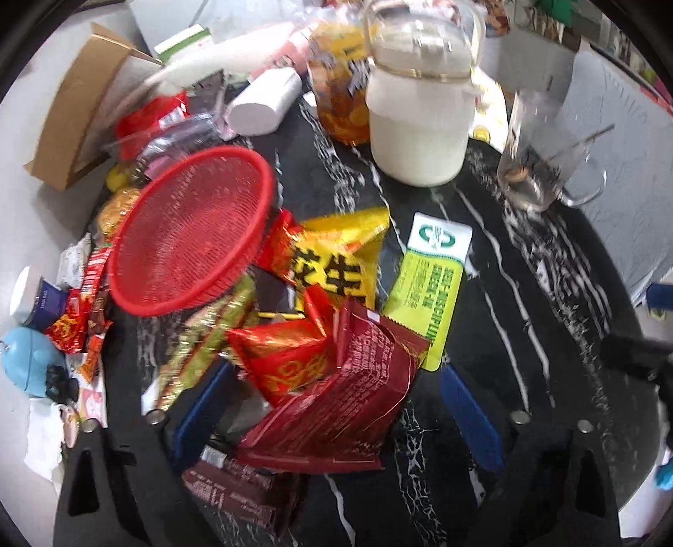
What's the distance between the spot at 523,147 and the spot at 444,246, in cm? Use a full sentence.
The real-world distance between the spot at 523,147 and the spot at 444,246 is approximately 12.4 cm.
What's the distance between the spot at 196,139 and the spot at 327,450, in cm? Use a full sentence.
The real-world distance between the spot at 196,139 and the spot at 327,450 is approximately 41.5 cm.
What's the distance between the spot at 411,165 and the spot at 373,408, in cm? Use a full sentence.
The real-world distance between the spot at 411,165 and the spot at 373,408 is approximately 20.1 cm.
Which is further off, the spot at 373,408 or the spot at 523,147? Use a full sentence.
Of the spot at 373,408 and the spot at 523,147, the more remote from the camera is the spot at 523,147.
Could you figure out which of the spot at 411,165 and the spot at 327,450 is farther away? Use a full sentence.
Between the spot at 411,165 and the spot at 327,450, the object deeper in the scene is the spot at 411,165.
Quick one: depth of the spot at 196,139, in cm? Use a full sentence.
Relative to the camera, the spot at 196,139 sits at a depth of 32.2 cm.
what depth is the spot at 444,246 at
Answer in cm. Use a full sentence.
The distance from the camera to the spot at 444,246 is 20.4 cm.
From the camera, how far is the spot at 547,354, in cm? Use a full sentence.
The spot at 547,354 lies at roughly 15.6 cm from the camera.
